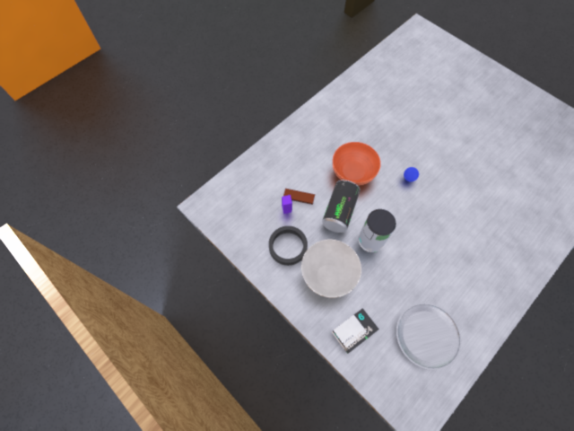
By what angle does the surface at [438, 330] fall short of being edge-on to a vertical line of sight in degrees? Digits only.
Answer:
90
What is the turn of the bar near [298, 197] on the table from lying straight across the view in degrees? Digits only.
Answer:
13
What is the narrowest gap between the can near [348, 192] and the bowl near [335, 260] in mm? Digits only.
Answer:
48
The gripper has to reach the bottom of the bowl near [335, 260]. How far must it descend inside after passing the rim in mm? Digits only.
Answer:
69
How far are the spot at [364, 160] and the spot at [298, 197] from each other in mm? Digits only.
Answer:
219
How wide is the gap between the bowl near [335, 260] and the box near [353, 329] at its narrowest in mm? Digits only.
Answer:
49
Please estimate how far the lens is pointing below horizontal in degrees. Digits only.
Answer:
66
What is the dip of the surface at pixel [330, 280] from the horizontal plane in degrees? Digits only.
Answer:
1
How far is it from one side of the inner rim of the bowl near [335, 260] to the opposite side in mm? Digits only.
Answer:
133
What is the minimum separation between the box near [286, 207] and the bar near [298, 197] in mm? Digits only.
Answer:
12
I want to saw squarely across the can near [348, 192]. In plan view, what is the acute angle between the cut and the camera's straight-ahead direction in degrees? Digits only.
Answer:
70
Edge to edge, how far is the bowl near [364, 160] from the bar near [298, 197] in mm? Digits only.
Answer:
75
